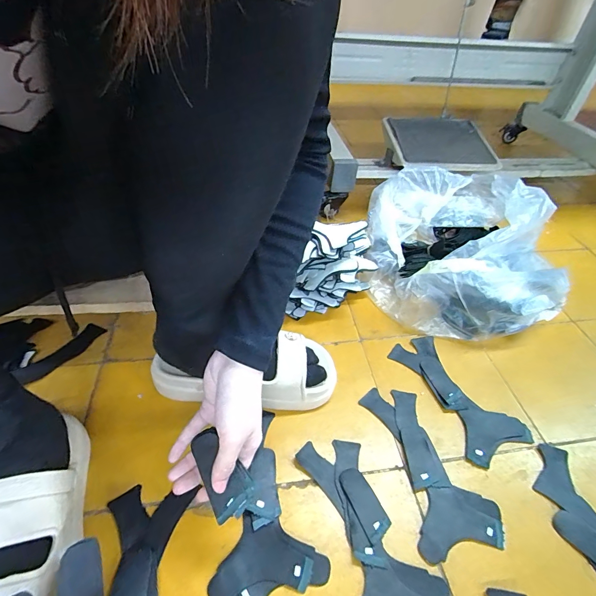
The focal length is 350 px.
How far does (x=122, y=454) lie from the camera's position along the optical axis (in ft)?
1.382

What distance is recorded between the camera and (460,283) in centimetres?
53.7

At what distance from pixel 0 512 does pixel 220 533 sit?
0.198 m

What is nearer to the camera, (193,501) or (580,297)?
(193,501)

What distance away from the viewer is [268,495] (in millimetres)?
397

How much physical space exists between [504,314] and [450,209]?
28.5cm

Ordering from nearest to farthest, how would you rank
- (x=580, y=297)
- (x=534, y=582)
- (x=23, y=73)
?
(x=23, y=73), (x=534, y=582), (x=580, y=297)

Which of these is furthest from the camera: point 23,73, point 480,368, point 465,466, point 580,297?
point 580,297

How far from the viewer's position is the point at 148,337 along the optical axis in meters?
0.523

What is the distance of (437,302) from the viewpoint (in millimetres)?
574

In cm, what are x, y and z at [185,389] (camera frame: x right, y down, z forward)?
(-14.9, 12.1, 46.4)

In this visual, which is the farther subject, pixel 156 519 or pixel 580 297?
pixel 580 297

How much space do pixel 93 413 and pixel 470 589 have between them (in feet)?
1.555

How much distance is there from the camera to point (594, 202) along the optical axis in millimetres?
852

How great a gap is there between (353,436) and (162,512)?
240 mm

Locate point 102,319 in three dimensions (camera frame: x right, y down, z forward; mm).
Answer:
(-311, 34, 555)

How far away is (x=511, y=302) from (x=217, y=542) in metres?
0.505

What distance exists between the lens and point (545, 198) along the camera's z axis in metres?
0.560

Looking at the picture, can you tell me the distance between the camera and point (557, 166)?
90.4cm

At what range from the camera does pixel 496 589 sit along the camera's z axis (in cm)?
34.2

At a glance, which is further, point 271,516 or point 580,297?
point 580,297

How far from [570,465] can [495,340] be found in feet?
0.640

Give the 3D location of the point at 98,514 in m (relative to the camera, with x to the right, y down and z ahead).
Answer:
(-0.218, 0.237, 0.382)
